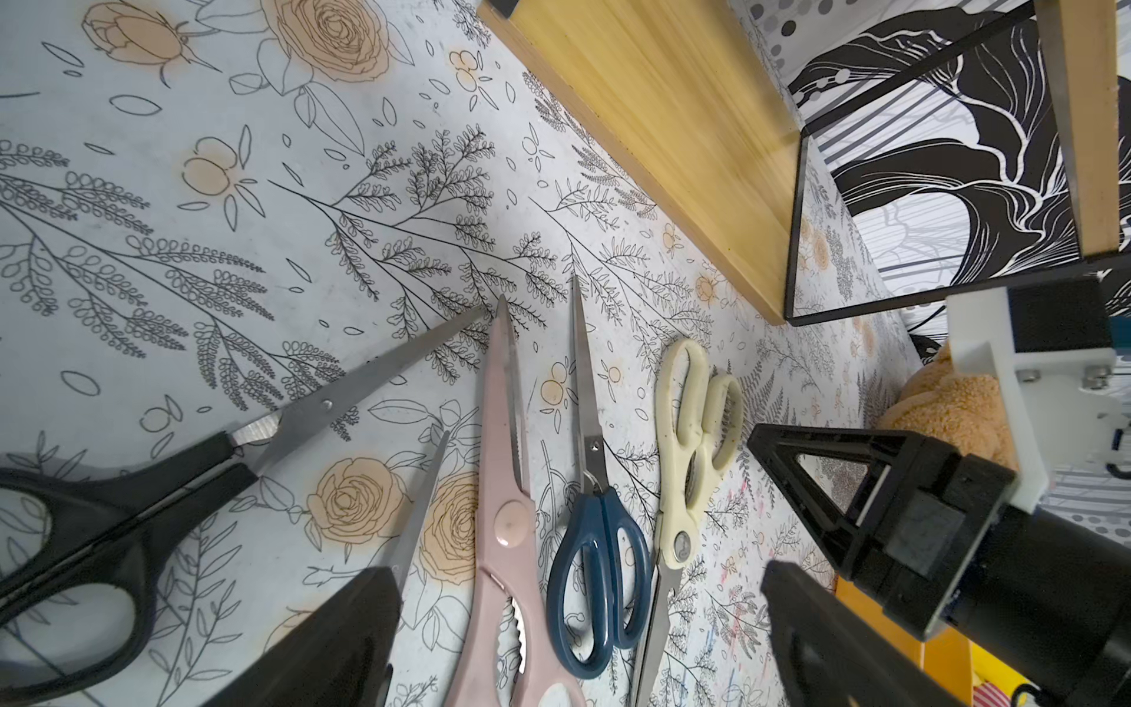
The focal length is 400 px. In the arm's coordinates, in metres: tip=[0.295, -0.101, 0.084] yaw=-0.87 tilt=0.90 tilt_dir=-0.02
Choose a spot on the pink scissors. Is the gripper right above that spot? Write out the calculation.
Pink scissors: at (504, 516)
Where the gripper would land: (446, 521)
Offset right in the picture ≈ 0.019 m
Offset up in the picture ≈ 0.001 m
Picture right, in the arm's axes = (cos(yaw), sin(yaw)) = (cos(-0.87), sin(-0.87)) = (0.645, -0.764)
Picture up, in the arm's axes = (-sin(yaw), cos(yaw)) = (0.764, 0.645)
Move = offset right × picture right + offset up × picture up = 0.019 × (0.645, -0.764) + 0.001 × (0.764, 0.645) = (0.013, -0.014) m
Target = tip + move = (0.295, -0.101) + (0.013, -0.014) = (0.308, -0.115) m
Distance to move = √(0.013² + (-0.014)²) = 0.019 m
Lined up (within 0.02 m)? 0.019 < 0.02, so yes
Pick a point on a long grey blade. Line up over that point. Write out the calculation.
Long grey blade: at (410, 536)
Where the gripper would land: (446, 521)
Offset right in the picture ≈ -0.016 m
Offset up in the picture ≈ -0.001 m
Picture right, in the arm's axes = (cos(yaw), sin(yaw)) = (cos(-0.87), sin(-0.87)) = (0.645, -0.764)
Picture up, in the arm's axes = (-sin(yaw), cos(yaw)) = (0.764, 0.645)
Move = offset right × picture right + offset up × picture up = -0.016 × (0.645, -0.764) + (-0.001) × (0.764, 0.645) = (-0.011, 0.012) m
Target = tip + move = (0.295, -0.101) + (-0.011, 0.012) = (0.284, -0.089) m
Distance to move = √((-0.011)² + 0.012²) = 0.016 m
Lined up to begin with (within 0.02 m)? 0.016 < 0.02, so yes
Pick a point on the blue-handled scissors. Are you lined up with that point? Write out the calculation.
Blue-handled scissors: at (598, 516)
Where the gripper would land: (446, 521)
Offset right in the picture ≈ 0.067 m
Offset up in the picture ≈ -0.004 m
Picture right, in the arm's axes = (cos(yaw), sin(yaw)) = (cos(-0.87), sin(-0.87)) = (0.645, -0.764)
Picture up, in the arm's axes = (-sin(yaw), cos(yaw)) = (0.764, 0.645)
Move = offset right × picture right + offset up × picture up = 0.067 × (0.645, -0.764) + (-0.004) × (0.764, 0.645) = (0.040, -0.054) m
Target = tip + move = (0.295, -0.101) + (0.040, -0.054) = (0.335, -0.155) m
Distance to move = √(0.040² + (-0.054)²) = 0.067 m
Lined up (within 0.02 m)? 0.067 ≥ 0.02, so no
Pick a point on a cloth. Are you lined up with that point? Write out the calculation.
Cloth: at (284, 175)
Where the gripper would land: (446, 521)
Offset right in the picture ≈ -0.061 m
Offset up in the picture ≈ 0.111 m
Picture right, in the arm's axes = (cos(yaw), sin(yaw)) = (cos(-0.87), sin(-0.87)) = (0.645, -0.764)
Picture up, in the arm's axes = (-sin(yaw), cos(yaw)) = (0.764, 0.645)
Move = offset right × picture right + offset up × picture up = -0.061 × (0.645, -0.764) + 0.111 × (0.764, 0.645) = (0.045, 0.118) m
Target = tip + move = (0.295, -0.101) + (0.045, 0.118) = (0.340, 0.017) m
Distance to move = √(0.045² + 0.118²) = 0.126 m
Lined up (within 0.02 m)? 0.126 ≥ 0.02, so no
